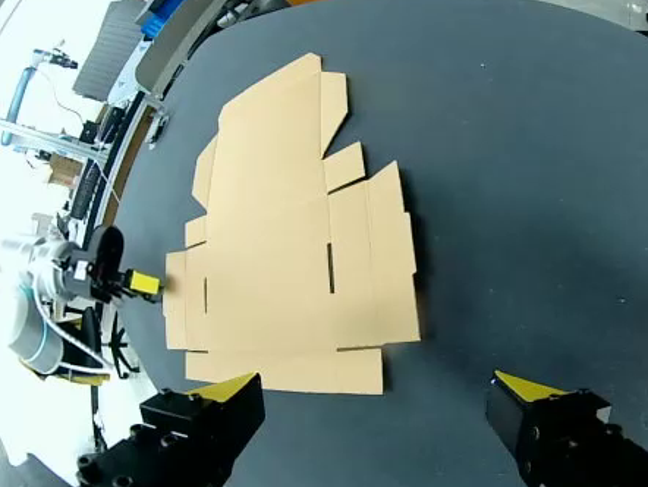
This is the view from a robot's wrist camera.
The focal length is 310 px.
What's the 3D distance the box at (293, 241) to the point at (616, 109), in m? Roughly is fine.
0.32 metres

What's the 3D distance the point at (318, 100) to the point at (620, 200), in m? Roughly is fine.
0.32 metres

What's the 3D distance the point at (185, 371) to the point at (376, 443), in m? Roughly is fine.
0.29 metres

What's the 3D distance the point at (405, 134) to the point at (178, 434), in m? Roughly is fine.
0.27 metres

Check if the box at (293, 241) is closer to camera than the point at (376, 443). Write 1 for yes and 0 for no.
0

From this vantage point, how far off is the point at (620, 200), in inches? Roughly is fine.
6 inches

